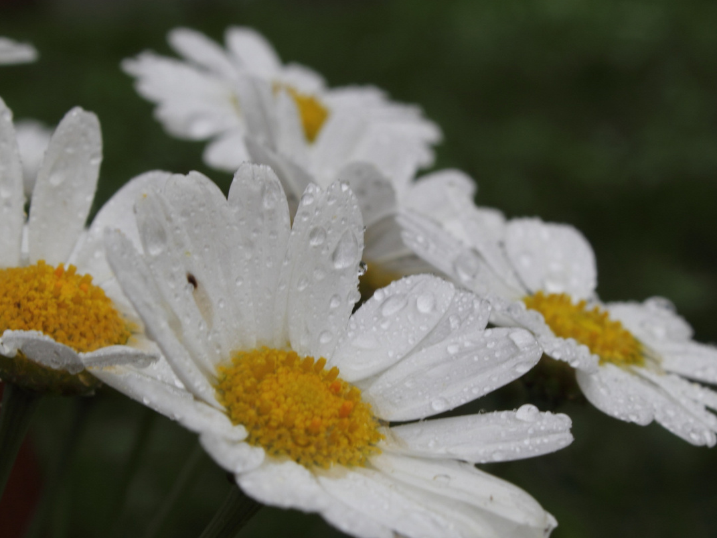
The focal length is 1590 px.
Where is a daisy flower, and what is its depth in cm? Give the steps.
Pixel: (330, 366)
Opposite edges: (135, 213), (548, 532)
Apparent size = √((548 − 135)² + (532 − 213)²) = 522 px
Actual size ≈ 4.6 cm
Distance from the camera = focal length × actual size / apparent size = 1590 × 4.6 / 522 = 14.0 cm
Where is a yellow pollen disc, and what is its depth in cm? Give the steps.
Pixel: (298, 408)
Opposite edges: (217, 367), (378, 449)
Apparent size = √((378 − 217)² + (449 − 367)²) = 181 px
Actual size ≈ 1.6 cm
Distance from the camera = focal length × actual size / apparent size = 1590 × 1.6 / 181 = 14.1 cm
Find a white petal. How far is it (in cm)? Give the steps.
Pixel: (252, 255)
Opposite edges: (250, 346), (252, 166)
Apparent size = √((252 − 250)² + (346 − 166)²) = 180 px
Actual size ≈ 1.6 cm
Distance from the camera = focal length × actual size / apparent size = 1590 × 1.6 / 180 = 14.1 cm
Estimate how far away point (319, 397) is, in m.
0.142
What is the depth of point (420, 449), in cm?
14.2
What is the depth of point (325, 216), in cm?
14.4
